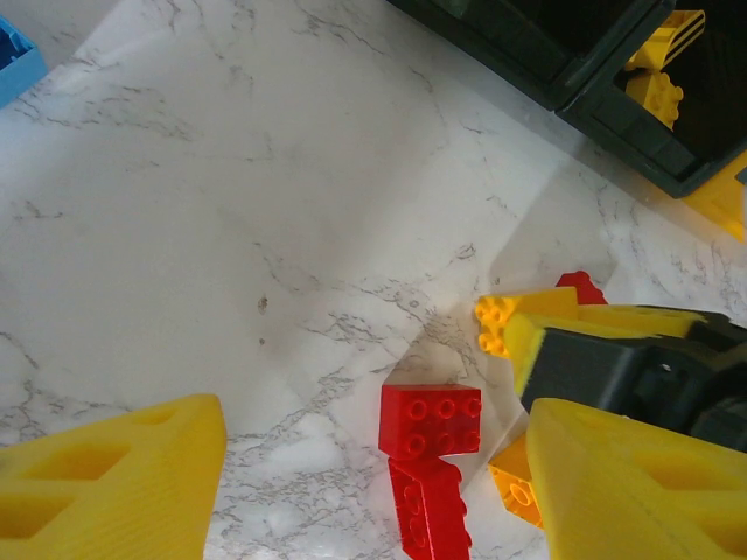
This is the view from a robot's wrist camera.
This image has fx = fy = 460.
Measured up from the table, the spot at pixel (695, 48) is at 2.5 centimetres.
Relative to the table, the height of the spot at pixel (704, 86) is 3.4 centimetres.
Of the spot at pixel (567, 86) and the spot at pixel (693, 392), the spot at pixel (693, 392) is higher.
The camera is 20.5 centimetres above the table.
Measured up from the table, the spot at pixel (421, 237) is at 0.0 centimetres.
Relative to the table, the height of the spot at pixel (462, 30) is 3.4 centimetres.
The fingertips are 11.9 centimetres off the table.
